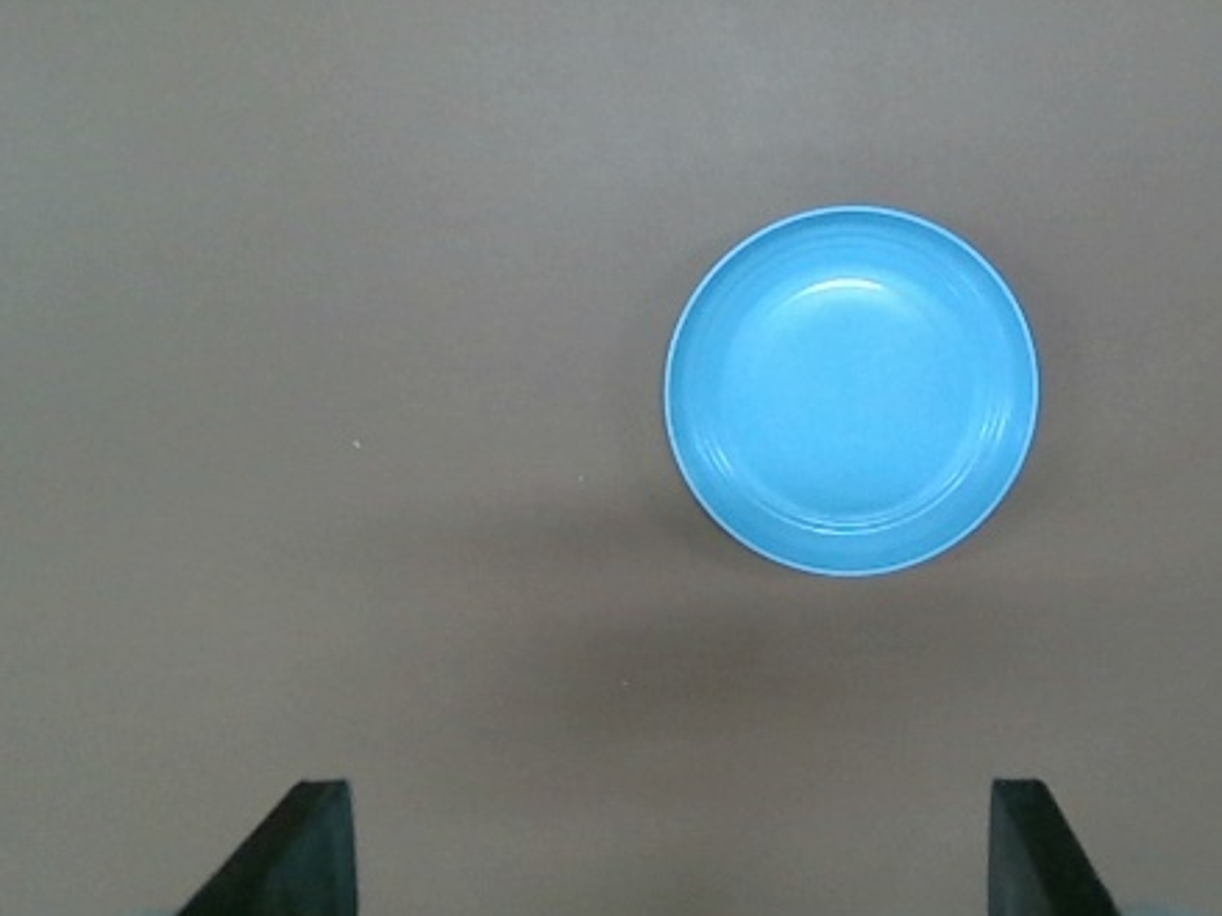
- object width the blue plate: 19.8 centimetres
